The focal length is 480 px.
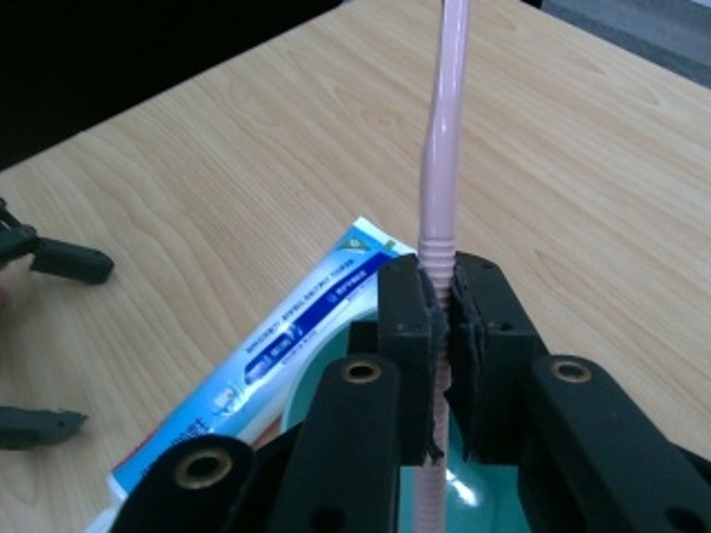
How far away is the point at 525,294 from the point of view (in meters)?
0.270

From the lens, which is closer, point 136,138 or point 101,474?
point 101,474

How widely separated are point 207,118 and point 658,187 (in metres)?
0.337

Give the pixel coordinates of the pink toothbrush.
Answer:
(445, 167)

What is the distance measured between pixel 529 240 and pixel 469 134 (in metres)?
0.102

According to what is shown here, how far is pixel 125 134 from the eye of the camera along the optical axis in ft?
1.310

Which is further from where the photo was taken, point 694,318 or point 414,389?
point 694,318

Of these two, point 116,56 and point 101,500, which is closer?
point 101,500

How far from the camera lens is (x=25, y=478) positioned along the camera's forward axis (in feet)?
0.833

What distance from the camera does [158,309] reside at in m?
0.299

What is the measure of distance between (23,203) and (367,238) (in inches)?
10.34

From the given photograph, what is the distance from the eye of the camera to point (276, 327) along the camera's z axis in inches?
9.81

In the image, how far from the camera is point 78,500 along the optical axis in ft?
0.798

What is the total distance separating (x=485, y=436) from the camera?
7.7 cm

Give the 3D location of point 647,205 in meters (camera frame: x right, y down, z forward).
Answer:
(0.185, -0.039, 0.292)

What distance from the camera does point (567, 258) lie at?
0.279 meters

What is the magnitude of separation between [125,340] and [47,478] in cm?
7.6

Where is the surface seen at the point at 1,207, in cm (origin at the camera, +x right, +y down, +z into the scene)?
(-19.8, -3.3, 28.5)

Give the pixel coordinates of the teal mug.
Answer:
[483,494]
